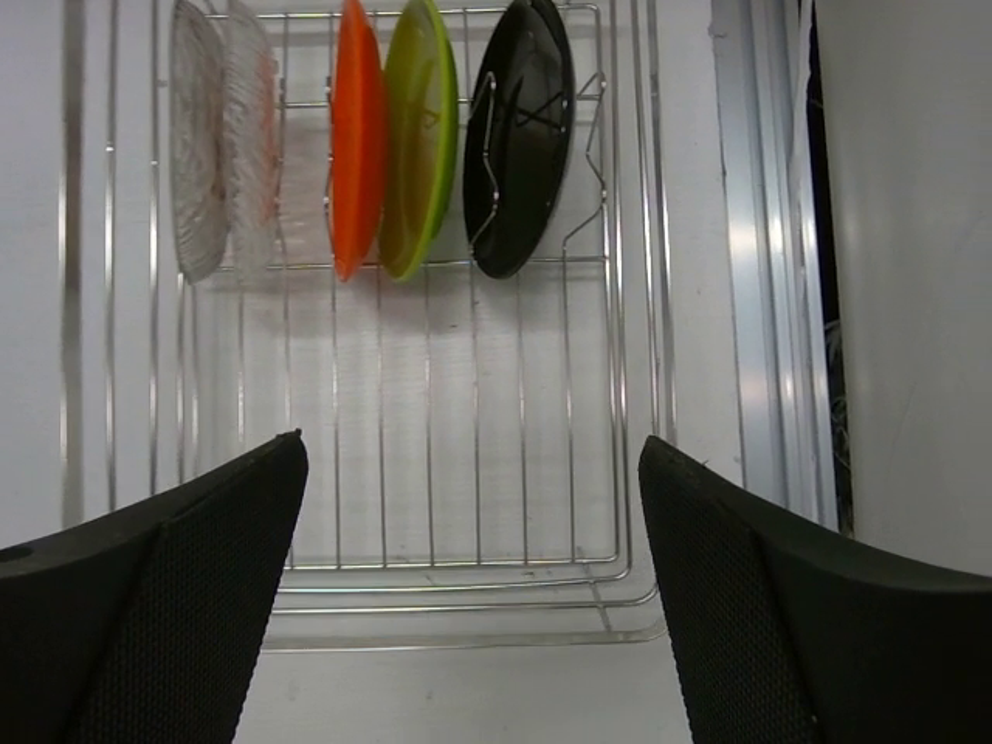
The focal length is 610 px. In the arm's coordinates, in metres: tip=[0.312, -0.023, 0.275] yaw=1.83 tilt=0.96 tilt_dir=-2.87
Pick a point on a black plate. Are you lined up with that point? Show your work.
Black plate: pixel (529, 53)
Going straight down, the gripper lands at: (492, 432)
Error right in the image ≈ 0.020 m
Error up in the image ≈ 0.196 m
Image right, in the arm's axes = (cos(yaw), sin(yaw)) = (cos(1.83), sin(1.83)) = (-0.256, 0.967)
Image up, in the arm's axes = (-sin(yaw), cos(yaw)) = (-0.967, -0.256)
Move = error right × image right + error up × image up = 0.020 × (-0.256, 0.967) + 0.196 × (-0.967, -0.256) = (-0.195, -0.031) m
New position = tip + move = (0.312, -0.023) + (-0.195, -0.031) = (0.117, -0.054) m
Distance to move = √((-0.195)² + (-0.031)²) = 0.197 m
Lined up (within 0.02 m)? 0.197 ≥ 0.02, so no
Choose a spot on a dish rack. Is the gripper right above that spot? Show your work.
Dish rack: pixel (473, 411)
Going straight down, the gripper lands at: (492, 432)
Error right in the image ≈ -0.013 m
Error up in the image ≈ 0.014 m
Image right, in the arm's axes = (cos(yaw), sin(yaw)) = (cos(1.83), sin(1.83)) = (-0.256, 0.967)
Image up, in the arm's axes = (-sin(yaw), cos(yaw)) = (-0.967, -0.256)
Move = error right × image right + error up × image up = -0.013 × (-0.256, 0.967) + 0.014 × (-0.967, -0.256) = (-0.010, -0.016) m
New position = tip + move = (0.312, -0.023) + (-0.010, -0.016) = (0.302, -0.039) m
Distance to move = √((-0.010)² + (-0.016)²) = 0.019 m
Lined up (within 0.02 m)? 0.019 < 0.02, so yes
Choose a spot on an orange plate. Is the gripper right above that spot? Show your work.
Orange plate: pixel (360, 124)
Going straight down, the gripper lands at: (492, 432)
Error right in the image ≈ -0.058 m
Error up in the image ≈ 0.141 m
Image right, in the arm's axes = (cos(yaw), sin(yaw)) = (cos(1.83), sin(1.83)) = (-0.256, 0.967)
Image up, in the arm's axes = (-sin(yaw), cos(yaw)) = (-0.967, -0.256)
Move = error right × image right + error up × image up = -0.058 × (-0.256, 0.967) + 0.141 × (-0.967, -0.256) = (-0.121, -0.092) m
New position = tip + move = (0.312, -0.023) + (-0.121, -0.092) = (0.191, -0.115) m
Distance to move = √((-0.121)² + (-0.092)²) = 0.152 m
Lined up (within 0.02 m)? 0.152 ≥ 0.02, so no
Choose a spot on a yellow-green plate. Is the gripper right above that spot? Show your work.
Yellow-green plate: pixel (422, 81)
Going straight down, the gripper lands at: (492, 432)
Error right in the image ≈ -0.035 m
Error up in the image ≈ 0.180 m
Image right, in the arm's axes = (cos(yaw), sin(yaw)) = (cos(1.83), sin(1.83)) = (-0.256, 0.967)
Image up, in the arm's axes = (-sin(yaw), cos(yaw)) = (-0.967, -0.256)
Move = error right × image right + error up × image up = -0.035 × (-0.256, 0.967) + 0.180 × (-0.967, -0.256) = (-0.165, -0.080) m
New position = tip + move = (0.312, -0.023) + (-0.165, -0.080) = (0.147, -0.103) m
Distance to move = √((-0.165)² + (-0.080)²) = 0.183 m
Lined up (within 0.02 m)? 0.183 ≥ 0.02, so no
